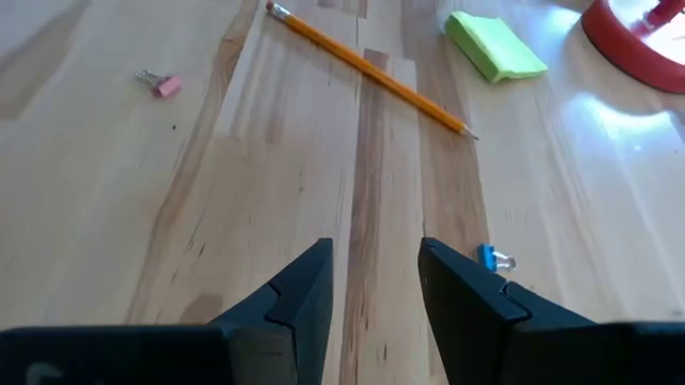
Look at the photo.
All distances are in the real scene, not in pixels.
- distance between point 358,241 and point 613,136: 10 inches
- nearer to lens (point 613,136 / point 143,364): Point 143,364
- lens-to-point 25,208 distance: 6 inches
- larger camera distance point 358,241 or point 622,261: Point 622,261
- point 376,124 vs point 410,367 nearer: Point 410,367
